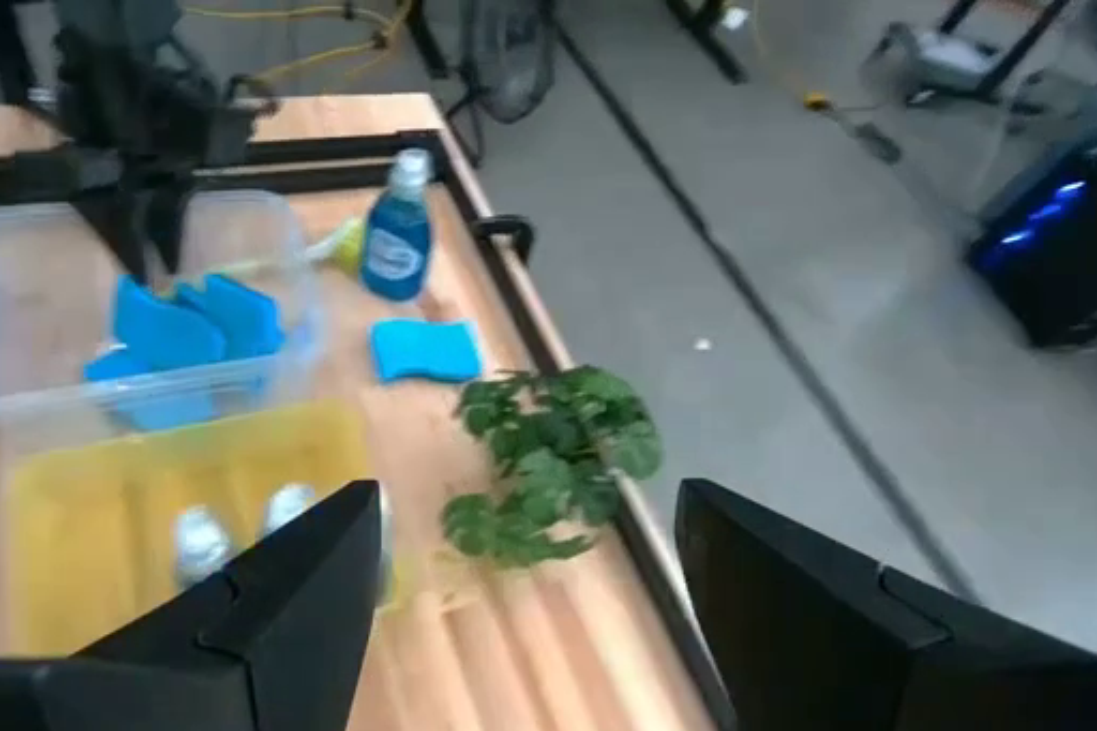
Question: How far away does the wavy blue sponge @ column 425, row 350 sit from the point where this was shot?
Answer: 70.2 cm.

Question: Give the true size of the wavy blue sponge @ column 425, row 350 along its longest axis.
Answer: 10.5 cm.

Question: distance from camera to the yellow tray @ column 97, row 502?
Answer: 56.1 cm.

